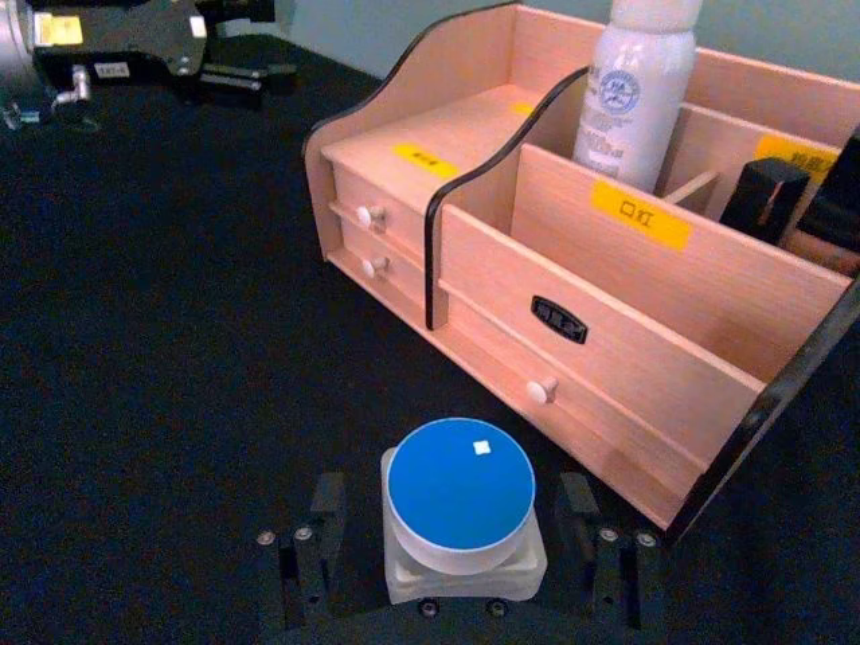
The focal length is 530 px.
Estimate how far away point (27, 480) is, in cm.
25.6
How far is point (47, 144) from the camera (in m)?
0.52
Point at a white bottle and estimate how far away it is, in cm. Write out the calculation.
Pixel: (647, 50)
Edges: (592, 70), (682, 98)
Apparent span = √((682 − 592)² + (98 − 70)²) = 94 px
Actual span ≈ 4.2 cm
Distance from the camera = focal length × actual span ÷ apparent span = 530 × 4.2 ÷ 94 = 23.7 cm
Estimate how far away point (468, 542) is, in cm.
17.2
